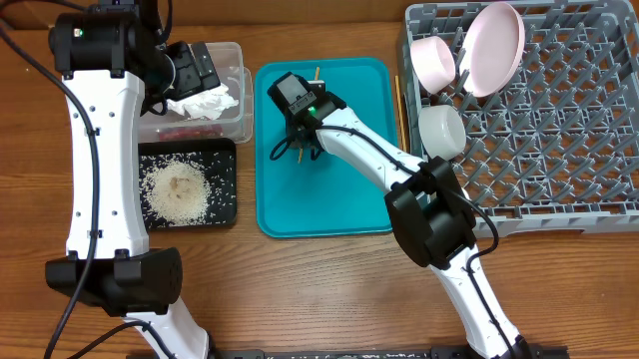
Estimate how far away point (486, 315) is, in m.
0.639
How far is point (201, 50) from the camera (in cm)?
63.8
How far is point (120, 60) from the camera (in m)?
0.427
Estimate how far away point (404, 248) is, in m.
0.620
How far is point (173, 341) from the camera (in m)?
0.584
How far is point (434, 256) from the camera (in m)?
0.579
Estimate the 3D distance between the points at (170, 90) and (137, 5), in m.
0.132
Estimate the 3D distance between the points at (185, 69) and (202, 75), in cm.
2.7
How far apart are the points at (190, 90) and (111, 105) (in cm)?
19.5
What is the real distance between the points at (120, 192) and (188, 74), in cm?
23.9
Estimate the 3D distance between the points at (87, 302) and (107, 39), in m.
0.269
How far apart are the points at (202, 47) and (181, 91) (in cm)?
7.5
